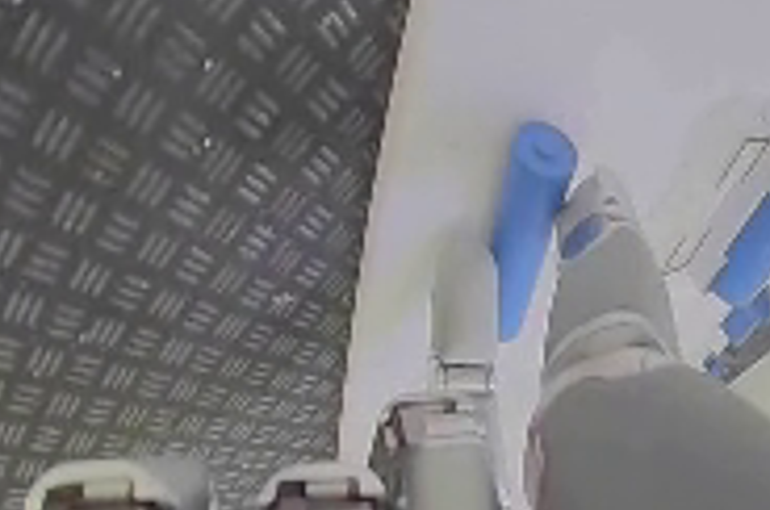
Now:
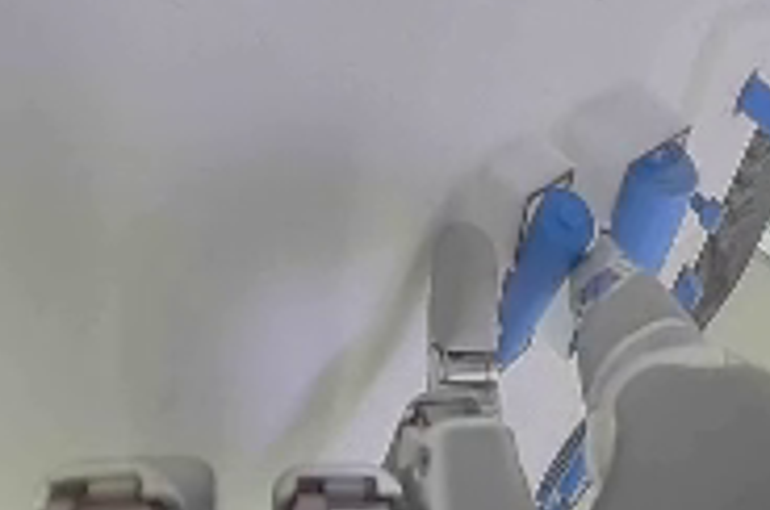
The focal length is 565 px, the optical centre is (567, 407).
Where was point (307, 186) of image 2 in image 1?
[650, 43]
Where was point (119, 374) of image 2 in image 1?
[510, 85]
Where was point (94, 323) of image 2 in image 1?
[524, 37]
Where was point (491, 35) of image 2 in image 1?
[759, 14]
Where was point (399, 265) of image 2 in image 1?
[653, 140]
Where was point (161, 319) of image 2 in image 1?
[548, 68]
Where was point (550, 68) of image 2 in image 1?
out of view
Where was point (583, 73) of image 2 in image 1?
out of view
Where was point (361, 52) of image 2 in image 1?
out of view
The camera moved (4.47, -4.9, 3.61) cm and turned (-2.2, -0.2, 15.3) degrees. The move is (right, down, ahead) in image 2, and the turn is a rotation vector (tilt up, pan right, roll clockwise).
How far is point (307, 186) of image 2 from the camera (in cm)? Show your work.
Match in image 1: (650, 43)
Lens distortion: too large to triangulate
Estimated depth ≈ 8.8 cm
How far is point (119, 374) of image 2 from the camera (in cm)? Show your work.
Match in image 1: (510, 85)
Lens distortion: too large to triangulate
Estimated depth ≈ 7.3 cm
